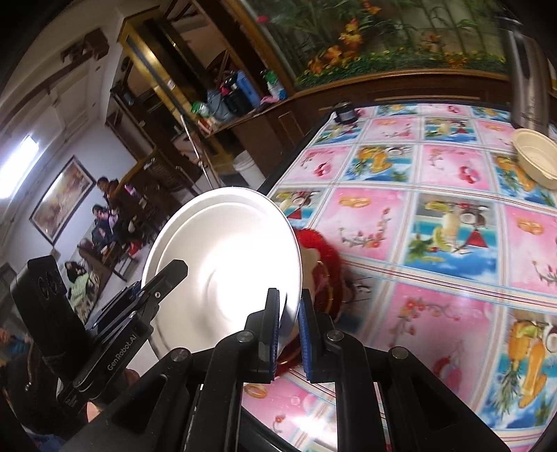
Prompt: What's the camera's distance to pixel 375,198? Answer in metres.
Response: The depth is 0.309 metres.

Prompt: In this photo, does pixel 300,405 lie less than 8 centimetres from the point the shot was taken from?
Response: no

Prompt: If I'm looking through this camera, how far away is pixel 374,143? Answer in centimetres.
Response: 40.8 centimetres.

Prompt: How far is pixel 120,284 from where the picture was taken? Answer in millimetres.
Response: Roughly 2530 millimetres from the viewpoint.

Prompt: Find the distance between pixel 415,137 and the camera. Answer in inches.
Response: The depth is 13.9 inches.

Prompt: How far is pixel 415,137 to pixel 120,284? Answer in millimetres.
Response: 3640 millimetres

